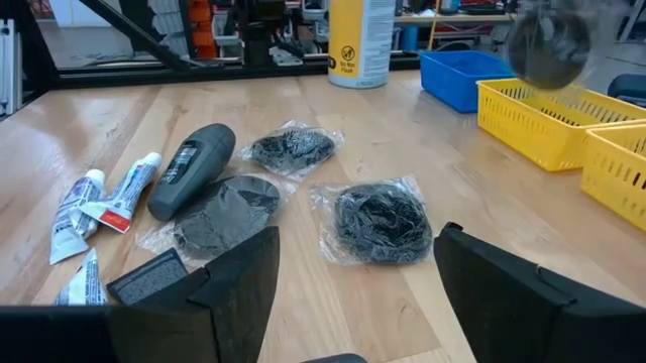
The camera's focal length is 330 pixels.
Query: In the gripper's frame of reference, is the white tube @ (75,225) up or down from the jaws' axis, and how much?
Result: 5.9 centimetres down.
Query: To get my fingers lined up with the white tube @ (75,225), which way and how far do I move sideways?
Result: 19.6 centimetres to the left.
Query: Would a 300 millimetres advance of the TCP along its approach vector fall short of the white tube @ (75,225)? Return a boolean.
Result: False
